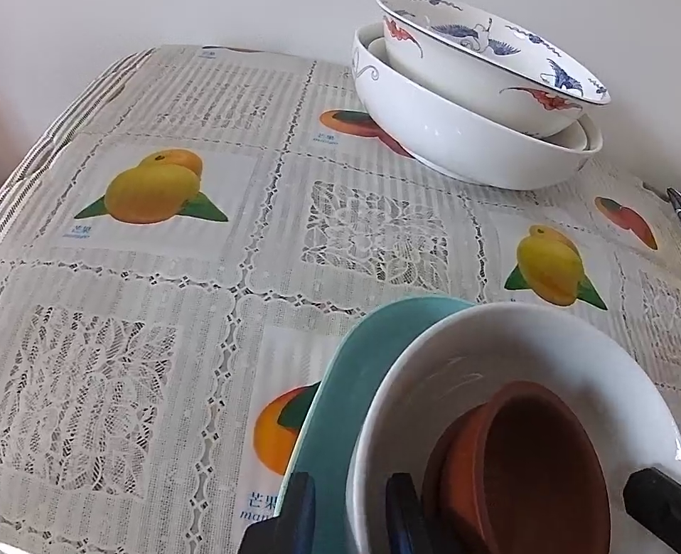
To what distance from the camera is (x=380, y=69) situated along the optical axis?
0.246 meters

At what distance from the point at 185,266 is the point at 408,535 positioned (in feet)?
0.543

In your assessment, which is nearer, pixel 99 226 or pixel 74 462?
pixel 74 462

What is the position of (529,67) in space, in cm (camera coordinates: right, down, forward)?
(16.1, -19.6, 33.2)

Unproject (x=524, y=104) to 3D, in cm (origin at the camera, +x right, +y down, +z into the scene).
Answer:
(10.8, -11.1, 23.6)

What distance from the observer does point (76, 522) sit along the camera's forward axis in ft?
0.397

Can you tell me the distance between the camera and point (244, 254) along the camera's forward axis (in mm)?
215

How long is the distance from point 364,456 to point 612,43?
0.481 meters

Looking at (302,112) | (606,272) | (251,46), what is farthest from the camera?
(251,46)

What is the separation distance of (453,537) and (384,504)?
0.019 m

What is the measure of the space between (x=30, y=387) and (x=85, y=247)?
3.13 inches

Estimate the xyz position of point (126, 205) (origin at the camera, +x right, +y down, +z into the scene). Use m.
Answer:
(-0.118, -0.045, 0.223)

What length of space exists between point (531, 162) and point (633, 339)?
0.136m

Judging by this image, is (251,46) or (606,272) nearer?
(606,272)

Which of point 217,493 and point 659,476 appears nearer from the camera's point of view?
point 659,476

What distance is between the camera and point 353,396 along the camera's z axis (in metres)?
0.142

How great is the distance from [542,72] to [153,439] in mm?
389

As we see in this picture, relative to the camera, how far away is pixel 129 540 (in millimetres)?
122

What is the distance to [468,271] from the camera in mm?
241

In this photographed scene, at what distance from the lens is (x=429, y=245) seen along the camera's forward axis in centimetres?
24.7

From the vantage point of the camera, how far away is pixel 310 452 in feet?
0.414

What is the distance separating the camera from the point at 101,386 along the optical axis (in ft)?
0.517

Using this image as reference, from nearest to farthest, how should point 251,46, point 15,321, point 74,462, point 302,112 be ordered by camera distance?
1. point 74,462
2. point 15,321
3. point 302,112
4. point 251,46
